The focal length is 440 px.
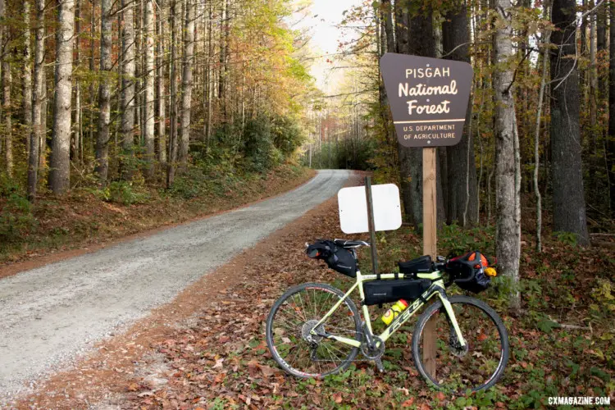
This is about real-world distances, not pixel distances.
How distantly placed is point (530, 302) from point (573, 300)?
2.12 feet

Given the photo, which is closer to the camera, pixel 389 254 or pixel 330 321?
pixel 330 321

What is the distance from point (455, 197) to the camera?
11469 mm

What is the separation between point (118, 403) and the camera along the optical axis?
4031 mm

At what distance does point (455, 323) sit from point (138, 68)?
21492mm

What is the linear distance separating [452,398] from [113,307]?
4943 mm

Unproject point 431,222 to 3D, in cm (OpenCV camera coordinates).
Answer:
(122, 17, 432)

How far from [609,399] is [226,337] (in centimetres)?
406

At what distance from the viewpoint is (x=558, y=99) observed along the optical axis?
33.4 feet

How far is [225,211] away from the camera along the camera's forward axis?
714 inches

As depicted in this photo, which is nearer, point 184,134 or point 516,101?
point 516,101

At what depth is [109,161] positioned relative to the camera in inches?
675

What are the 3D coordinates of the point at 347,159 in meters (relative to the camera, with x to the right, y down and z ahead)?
(5.07, -5.80, 56.03)

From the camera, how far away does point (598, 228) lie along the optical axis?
41.5ft

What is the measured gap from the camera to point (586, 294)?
7.02 meters

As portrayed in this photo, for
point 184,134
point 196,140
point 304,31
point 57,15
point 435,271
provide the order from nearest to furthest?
point 435,271 < point 57,15 < point 184,134 < point 196,140 < point 304,31

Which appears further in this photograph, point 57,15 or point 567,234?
point 57,15

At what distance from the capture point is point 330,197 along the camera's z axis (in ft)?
77.2

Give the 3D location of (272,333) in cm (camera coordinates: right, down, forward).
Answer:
(-35, 130, 447)

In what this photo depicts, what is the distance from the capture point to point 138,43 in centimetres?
2075

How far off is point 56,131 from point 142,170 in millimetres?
6311

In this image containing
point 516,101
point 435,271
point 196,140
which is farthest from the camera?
point 196,140

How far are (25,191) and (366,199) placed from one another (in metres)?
12.7
